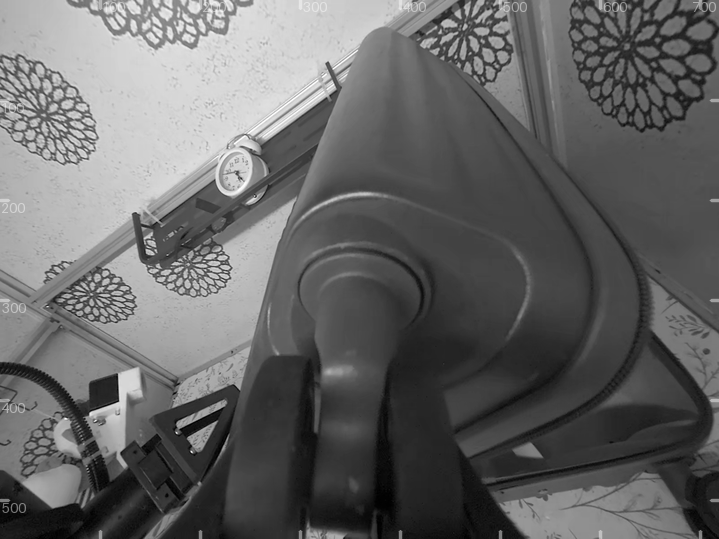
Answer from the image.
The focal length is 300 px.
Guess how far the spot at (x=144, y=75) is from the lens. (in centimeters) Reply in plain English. I'd estimate 48.9 cm.
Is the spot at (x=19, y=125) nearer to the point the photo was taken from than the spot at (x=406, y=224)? no
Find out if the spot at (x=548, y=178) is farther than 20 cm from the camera no
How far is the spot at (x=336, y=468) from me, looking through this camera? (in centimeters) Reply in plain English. That's 7.1 cm.
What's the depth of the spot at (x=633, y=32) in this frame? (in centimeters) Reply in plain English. It's 36.2 cm away.
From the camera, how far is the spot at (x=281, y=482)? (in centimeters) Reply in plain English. 6.0 cm.
